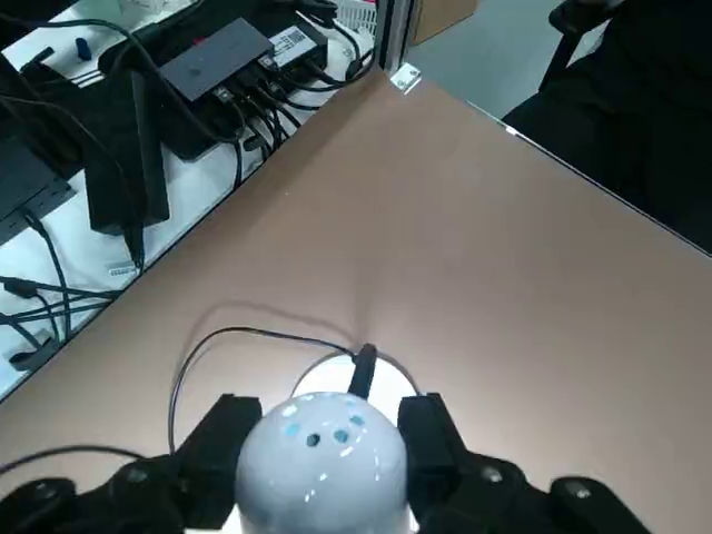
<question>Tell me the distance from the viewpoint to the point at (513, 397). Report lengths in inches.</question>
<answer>18.5 inches.</answer>
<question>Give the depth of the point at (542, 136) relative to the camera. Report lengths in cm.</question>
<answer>82.0 centimetres.</answer>
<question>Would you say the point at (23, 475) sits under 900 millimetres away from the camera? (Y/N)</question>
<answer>Y.</answer>
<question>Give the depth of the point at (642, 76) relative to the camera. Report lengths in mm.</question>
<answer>796 millimetres.</answer>
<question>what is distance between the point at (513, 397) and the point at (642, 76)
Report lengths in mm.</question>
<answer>700 millimetres.</answer>
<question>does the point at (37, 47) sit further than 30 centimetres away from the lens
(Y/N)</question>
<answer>Y.</answer>
